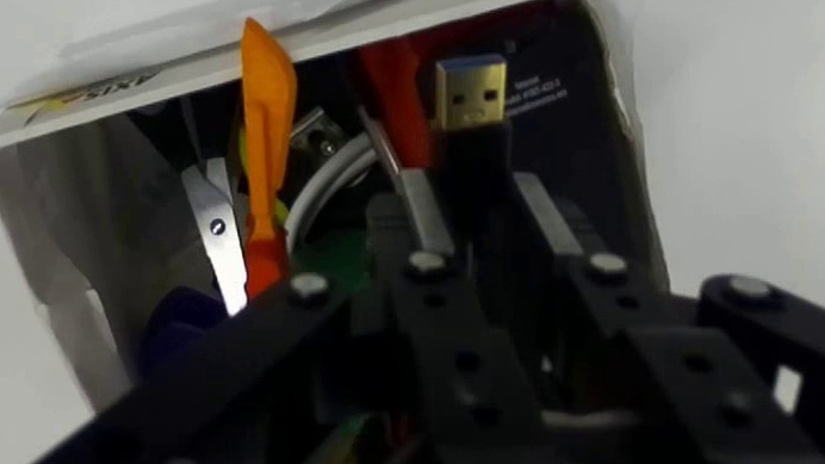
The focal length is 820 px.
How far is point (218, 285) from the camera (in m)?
0.32
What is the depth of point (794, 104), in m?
0.33
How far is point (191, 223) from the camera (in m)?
0.34
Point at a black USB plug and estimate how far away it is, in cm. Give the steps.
Pixel: (470, 100)
Edge pixels: (472, 56), (472, 233)
Apparent span = 233 - 56 = 177 px
Real span ≈ 3.5 cm
Depth = focal length × real span / apparent span = 820 × 3.5 / 177 = 16.2 cm
